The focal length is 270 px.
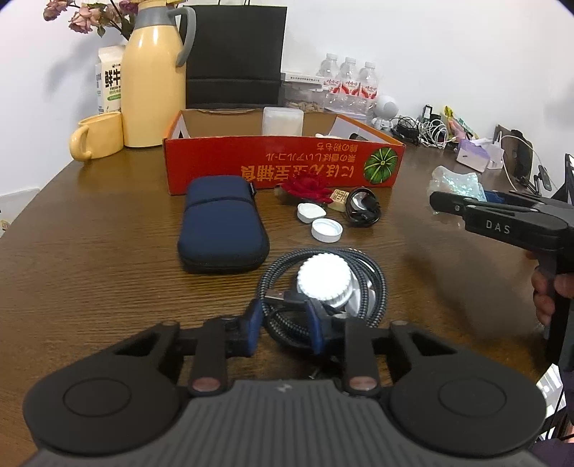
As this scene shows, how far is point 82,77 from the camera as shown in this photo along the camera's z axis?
48.9 centimetres

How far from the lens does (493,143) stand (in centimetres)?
65.0

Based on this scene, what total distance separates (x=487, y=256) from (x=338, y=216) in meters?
0.200

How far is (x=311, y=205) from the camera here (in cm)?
28.2

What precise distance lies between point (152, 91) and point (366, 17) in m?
0.658

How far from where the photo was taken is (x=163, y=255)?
0.215 m

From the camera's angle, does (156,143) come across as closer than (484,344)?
No

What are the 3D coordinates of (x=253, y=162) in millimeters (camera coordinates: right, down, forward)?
(-37, -90, 302)

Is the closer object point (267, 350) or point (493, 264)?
point (267, 350)

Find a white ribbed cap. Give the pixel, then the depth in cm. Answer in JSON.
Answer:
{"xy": [325, 278], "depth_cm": 17.5}

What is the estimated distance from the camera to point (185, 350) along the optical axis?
90 millimetres

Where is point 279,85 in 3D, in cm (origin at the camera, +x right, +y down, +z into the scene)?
(-1.4, -37.3, 57.2)

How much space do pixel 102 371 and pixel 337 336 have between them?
0.274ft

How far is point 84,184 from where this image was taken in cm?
31.8

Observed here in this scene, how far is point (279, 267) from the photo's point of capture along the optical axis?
0.193m

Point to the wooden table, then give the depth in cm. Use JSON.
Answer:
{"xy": [90, 252], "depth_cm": 20.5}

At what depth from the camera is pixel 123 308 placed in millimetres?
163

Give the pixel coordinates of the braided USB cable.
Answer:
[373, 284]

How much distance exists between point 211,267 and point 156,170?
25.7 centimetres

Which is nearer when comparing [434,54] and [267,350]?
[267,350]
